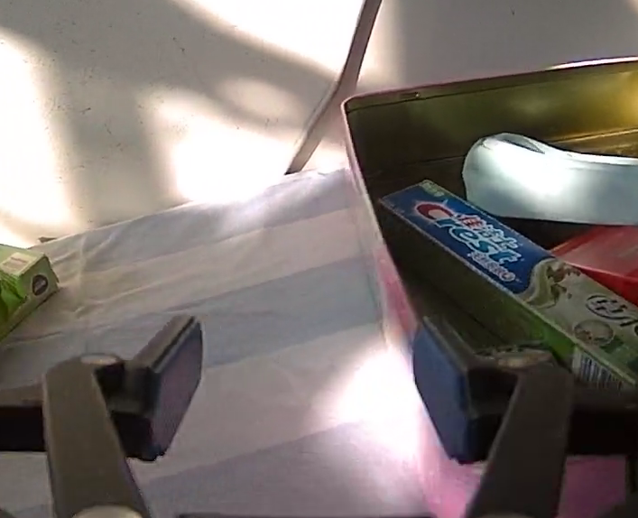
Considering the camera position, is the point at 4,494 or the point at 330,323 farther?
the point at 330,323

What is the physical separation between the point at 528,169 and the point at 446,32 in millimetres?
205

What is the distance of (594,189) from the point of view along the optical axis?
32.8 centimetres

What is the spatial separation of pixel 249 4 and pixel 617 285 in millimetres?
299

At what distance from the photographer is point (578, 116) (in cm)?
45.4

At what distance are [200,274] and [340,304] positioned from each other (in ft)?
0.300

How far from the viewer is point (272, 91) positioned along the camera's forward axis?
1.543 ft

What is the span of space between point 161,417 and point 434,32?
1.481 ft

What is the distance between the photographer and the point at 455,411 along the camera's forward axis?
108 mm

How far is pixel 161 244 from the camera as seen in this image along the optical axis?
0.435 meters

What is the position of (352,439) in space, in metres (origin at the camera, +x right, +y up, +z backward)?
(0.014, -0.077, -0.281)

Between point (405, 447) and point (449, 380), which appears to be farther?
point (405, 447)

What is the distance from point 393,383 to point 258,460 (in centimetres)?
7.2

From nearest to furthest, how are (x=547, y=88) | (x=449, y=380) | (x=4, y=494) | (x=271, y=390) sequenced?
(x=449, y=380) < (x=4, y=494) < (x=271, y=390) < (x=547, y=88)

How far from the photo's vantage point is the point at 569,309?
27.9 cm

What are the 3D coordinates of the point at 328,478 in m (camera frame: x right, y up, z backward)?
(0.004, -0.089, -0.264)

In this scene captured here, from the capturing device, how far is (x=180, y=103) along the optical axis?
1.476ft

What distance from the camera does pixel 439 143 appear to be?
1.480ft

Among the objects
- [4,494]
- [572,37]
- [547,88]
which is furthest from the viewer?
[572,37]

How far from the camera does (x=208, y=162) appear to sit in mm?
481

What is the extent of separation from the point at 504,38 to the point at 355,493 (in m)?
0.406

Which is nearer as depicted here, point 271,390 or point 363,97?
point 271,390

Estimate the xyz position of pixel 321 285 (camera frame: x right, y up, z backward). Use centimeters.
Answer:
(0.1, -1.5, -37.8)
